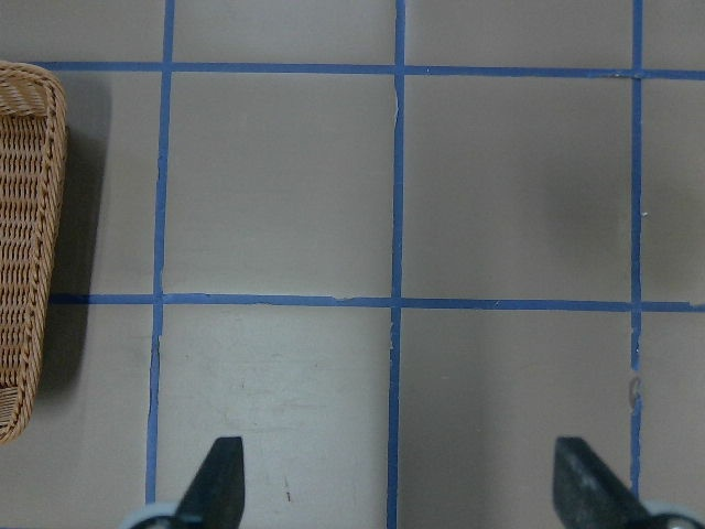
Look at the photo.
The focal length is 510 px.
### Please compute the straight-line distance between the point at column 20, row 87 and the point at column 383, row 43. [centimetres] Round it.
35 centimetres

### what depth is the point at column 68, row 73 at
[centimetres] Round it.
53 centimetres

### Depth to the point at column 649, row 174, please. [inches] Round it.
20 inches

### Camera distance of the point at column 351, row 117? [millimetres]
522 millimetres

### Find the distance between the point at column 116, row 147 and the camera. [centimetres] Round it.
52 centimetres

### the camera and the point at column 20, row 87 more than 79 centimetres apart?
no

